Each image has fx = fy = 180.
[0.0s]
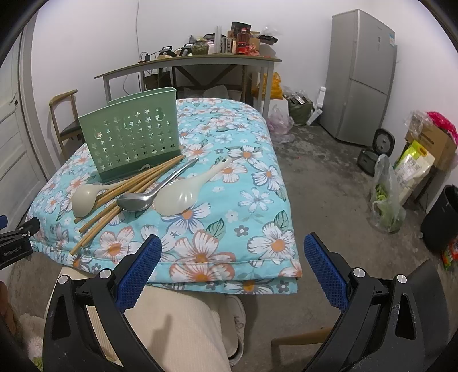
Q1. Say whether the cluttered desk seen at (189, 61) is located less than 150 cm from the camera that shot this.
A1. yes

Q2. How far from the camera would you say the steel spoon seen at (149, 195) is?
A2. about 26.0 cm

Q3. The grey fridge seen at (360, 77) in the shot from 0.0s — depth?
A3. about 119.2 cm

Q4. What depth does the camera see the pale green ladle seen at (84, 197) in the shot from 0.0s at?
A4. about 21.0 cm

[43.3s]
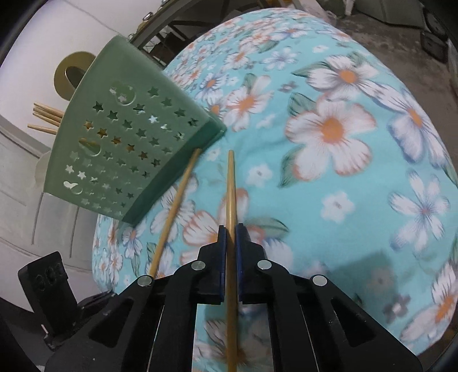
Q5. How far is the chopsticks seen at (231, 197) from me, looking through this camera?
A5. about 13.1 cm

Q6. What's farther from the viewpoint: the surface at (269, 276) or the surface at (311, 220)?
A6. the surface at (311, 220)

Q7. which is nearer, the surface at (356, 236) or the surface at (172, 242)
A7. the surface at (356, 236)

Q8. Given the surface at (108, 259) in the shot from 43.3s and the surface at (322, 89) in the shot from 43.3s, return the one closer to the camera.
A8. the surface at (322, 89) in the shot from 43.3s

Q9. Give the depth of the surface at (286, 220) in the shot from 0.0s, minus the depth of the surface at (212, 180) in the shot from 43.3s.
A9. 9.9 cm

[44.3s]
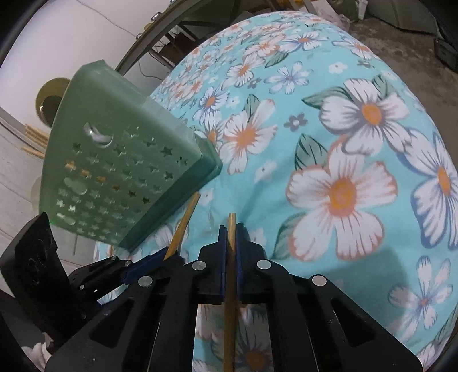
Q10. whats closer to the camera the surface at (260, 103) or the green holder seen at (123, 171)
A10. the green holder seen at (123, 171)

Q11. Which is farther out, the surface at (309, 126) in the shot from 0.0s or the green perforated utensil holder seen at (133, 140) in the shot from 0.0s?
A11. the surface at (309, 126) in the shot from 0.0s

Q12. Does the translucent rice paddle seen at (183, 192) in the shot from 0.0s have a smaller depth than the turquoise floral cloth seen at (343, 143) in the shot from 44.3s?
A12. no

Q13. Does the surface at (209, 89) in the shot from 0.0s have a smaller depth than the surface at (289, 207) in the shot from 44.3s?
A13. no

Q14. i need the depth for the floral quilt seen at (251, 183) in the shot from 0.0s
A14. about 29.1 cm

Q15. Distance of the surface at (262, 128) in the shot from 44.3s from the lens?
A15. about 13.9 cm

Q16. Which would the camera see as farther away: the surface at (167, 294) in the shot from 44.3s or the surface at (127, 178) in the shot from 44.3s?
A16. the surface at (127, 178) in the shot from 44.3s

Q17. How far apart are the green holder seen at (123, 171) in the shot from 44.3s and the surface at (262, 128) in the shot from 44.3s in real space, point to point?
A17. about 12.1 cm

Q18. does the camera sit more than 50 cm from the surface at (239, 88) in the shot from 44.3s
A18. no

